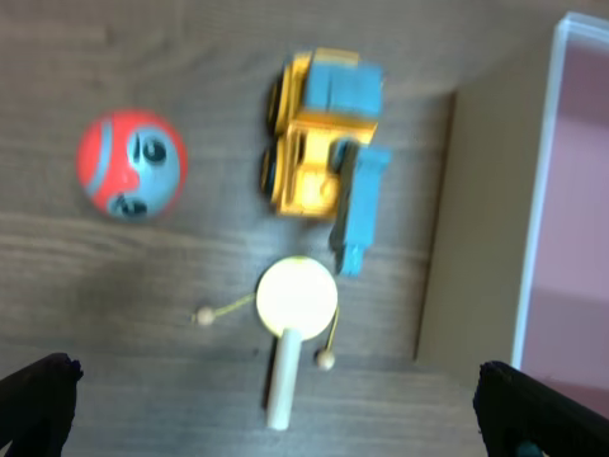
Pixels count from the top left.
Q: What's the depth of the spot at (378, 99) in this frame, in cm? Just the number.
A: 21.2
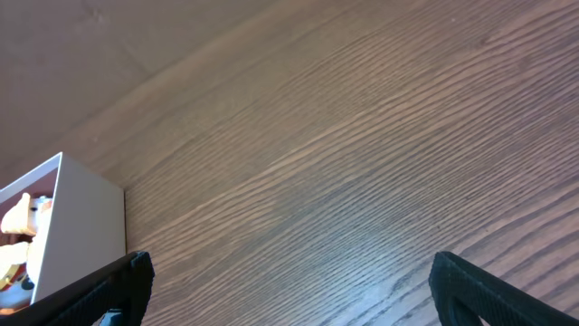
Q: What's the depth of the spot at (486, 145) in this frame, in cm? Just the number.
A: 24.8
